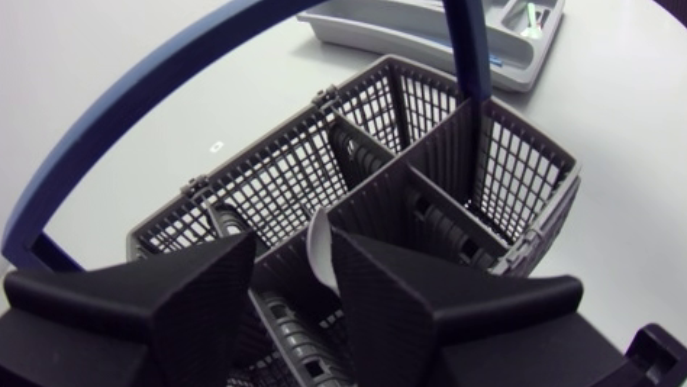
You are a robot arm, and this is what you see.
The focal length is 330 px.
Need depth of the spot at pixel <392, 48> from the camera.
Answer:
about 0.39 m
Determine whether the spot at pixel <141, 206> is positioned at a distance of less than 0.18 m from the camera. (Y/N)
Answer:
N
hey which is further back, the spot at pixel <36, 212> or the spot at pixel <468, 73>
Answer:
the spot at pixel <468, 73>
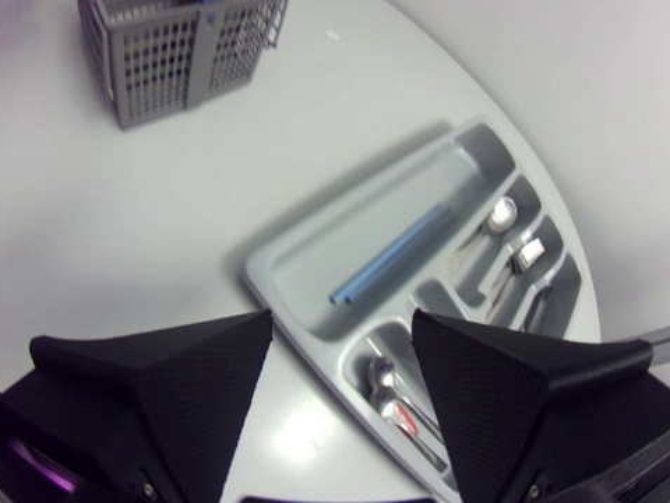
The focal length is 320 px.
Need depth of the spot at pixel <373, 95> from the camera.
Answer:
about 0.36 m
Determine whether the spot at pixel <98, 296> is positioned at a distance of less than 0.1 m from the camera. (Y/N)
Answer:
N
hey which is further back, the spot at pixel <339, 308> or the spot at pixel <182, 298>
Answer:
the spot at pixel <339, 308>
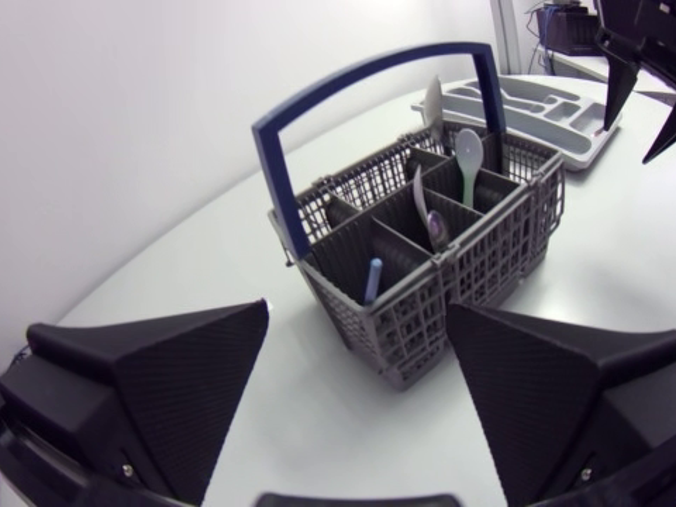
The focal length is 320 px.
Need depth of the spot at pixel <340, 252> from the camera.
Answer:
about 0.22 m
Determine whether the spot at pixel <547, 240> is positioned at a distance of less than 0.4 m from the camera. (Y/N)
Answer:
Y
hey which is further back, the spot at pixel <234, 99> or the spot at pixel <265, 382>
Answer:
the spot at pixel <234, 99>
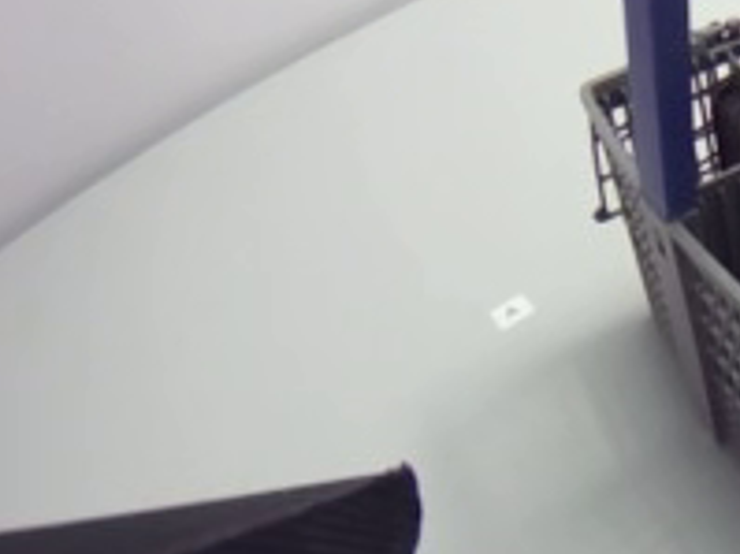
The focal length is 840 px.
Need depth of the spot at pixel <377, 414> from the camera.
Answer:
about 0.38 m
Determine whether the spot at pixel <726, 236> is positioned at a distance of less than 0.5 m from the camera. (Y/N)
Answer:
Y
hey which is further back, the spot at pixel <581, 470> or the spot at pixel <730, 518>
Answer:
the spot at pixel <581, 470>
